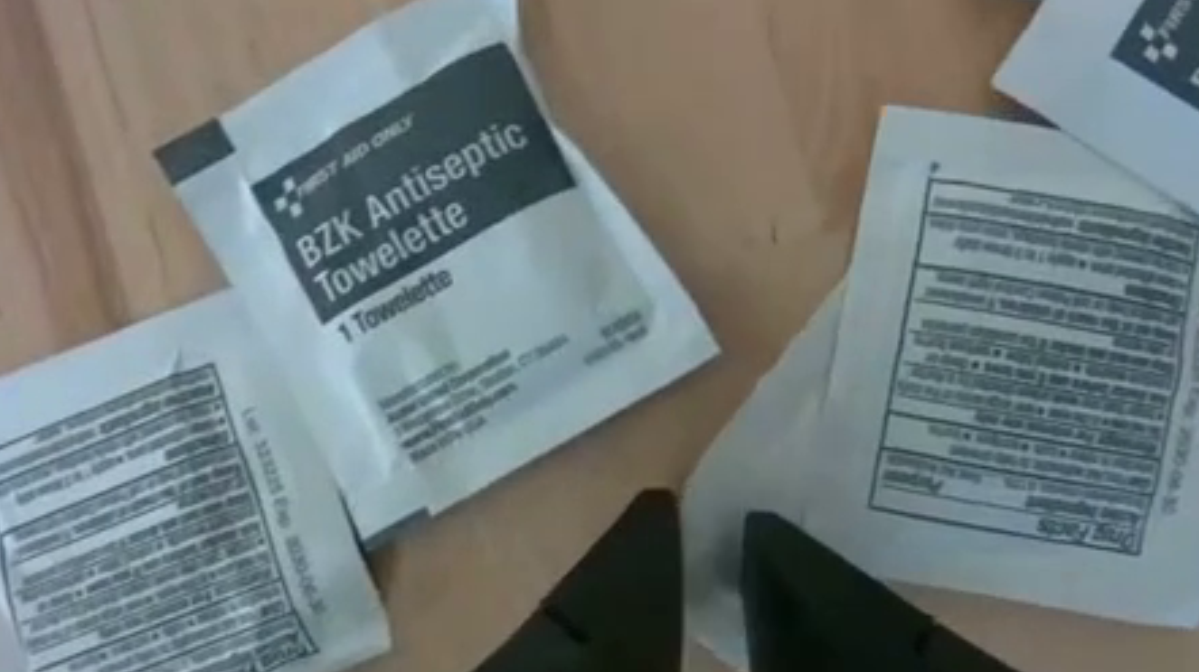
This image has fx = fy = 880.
If this photo were flipped top-to-bottom, on which side would the face-down packet at (1034, 375) appear, right or left?
Answer:
right
Which side of centre would the face-down packet at (1034, 375) appear on in a copy of this photo wrongly mirrored left-to-right once, left or right?
Answer:
left
Pushing a blind up over this picture from the bottom, which disappears first: the face-up antiseptic towelette packet at (438, 242) or the face-down packet at (1034, 375)?
Answer:
the face-down packet
